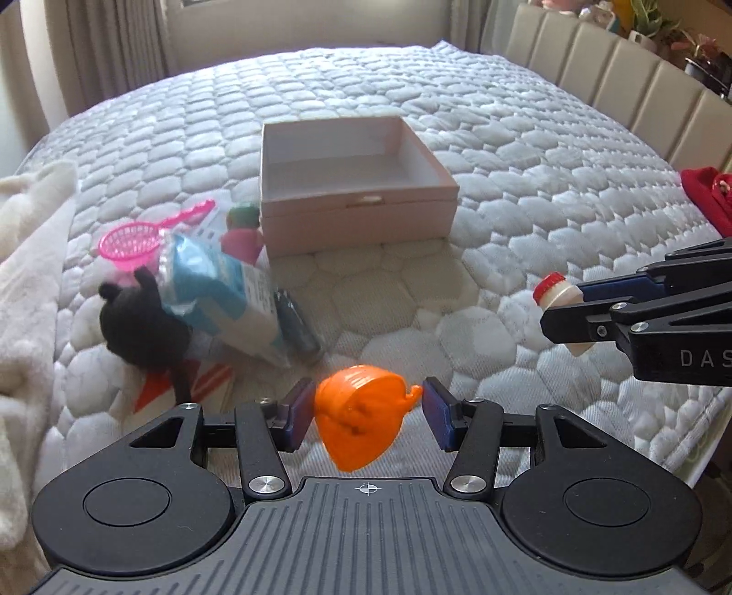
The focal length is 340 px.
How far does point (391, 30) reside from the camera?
1623 millimetres

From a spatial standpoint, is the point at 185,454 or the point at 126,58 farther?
the point at 126,58

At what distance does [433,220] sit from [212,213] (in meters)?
0.251

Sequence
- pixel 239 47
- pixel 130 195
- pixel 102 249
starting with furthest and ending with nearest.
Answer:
pixel 239 47
pixel 130 195
pixel 102 249

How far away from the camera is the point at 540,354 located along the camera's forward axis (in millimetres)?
293

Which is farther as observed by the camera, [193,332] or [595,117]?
[595,117]

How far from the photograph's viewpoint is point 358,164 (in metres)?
0.461

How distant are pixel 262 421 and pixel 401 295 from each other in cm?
24.8

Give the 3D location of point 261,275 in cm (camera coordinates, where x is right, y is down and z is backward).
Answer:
(-9.0, -2.3, -28.2)

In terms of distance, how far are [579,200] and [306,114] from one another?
1.684 feet

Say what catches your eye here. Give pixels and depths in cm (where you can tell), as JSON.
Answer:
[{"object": "pink box", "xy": [359, 183]}, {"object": "bed", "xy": [525, 151], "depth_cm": 52.1}, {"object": "orange toy", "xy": [362, 426], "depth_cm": 13.2}]

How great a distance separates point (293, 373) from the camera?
27.2 cm

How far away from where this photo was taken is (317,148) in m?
0.451

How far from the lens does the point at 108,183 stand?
437mm

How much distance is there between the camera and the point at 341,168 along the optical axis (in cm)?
45.2

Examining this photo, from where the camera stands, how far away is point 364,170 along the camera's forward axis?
452 millimetres

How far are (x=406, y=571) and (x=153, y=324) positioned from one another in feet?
0.825

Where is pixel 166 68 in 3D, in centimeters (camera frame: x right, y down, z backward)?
(-104.9, -123.1, -124.8)
